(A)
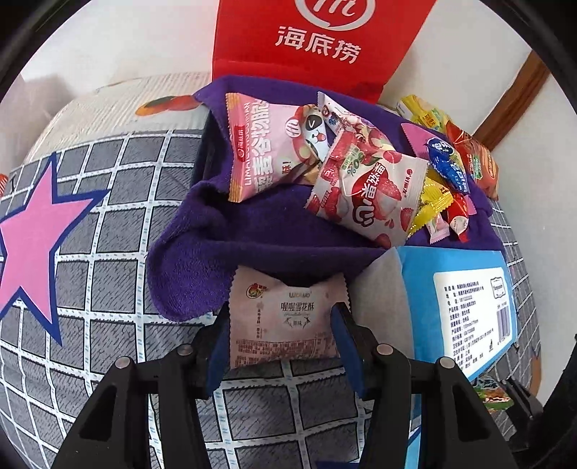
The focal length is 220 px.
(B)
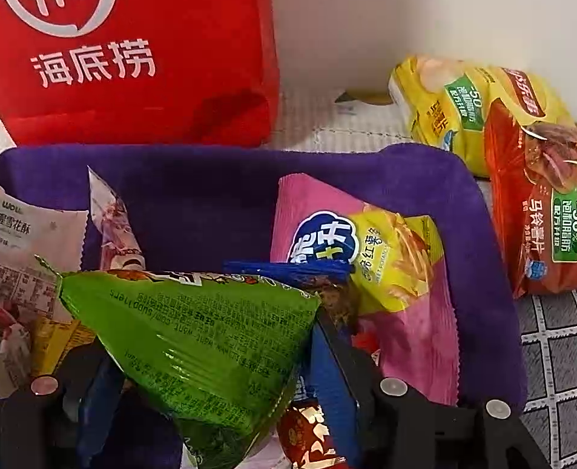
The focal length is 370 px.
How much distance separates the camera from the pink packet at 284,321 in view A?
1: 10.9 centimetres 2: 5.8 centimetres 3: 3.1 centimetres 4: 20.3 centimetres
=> 1: 10.9 centimetres
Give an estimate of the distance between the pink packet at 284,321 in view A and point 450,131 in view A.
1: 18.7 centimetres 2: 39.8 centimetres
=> 2: 39.8 centimetres
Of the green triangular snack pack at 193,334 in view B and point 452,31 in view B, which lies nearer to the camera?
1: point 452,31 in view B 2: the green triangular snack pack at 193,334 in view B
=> 2: the green triangular snack pack at 193,334 in view B
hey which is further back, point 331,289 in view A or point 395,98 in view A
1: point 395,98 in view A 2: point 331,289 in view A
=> 1: point 395,98 in view A
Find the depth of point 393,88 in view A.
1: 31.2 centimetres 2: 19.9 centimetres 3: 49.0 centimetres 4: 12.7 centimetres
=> 1: 31.2 centimetres
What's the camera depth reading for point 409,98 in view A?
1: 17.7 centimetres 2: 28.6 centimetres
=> 2: 28.6 centimetres
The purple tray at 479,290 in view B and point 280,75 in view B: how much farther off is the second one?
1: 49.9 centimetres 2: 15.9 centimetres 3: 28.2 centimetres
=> 2: 15.9 centimetres
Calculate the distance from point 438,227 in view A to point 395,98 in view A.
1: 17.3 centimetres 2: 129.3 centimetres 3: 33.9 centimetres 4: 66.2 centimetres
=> 3: 33.9 centimetres
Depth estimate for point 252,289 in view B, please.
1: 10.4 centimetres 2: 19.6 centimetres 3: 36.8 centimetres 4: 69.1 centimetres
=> 1: 10.4 centimetres
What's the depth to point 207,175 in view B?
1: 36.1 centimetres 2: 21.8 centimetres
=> 2: 21.8 centimetres
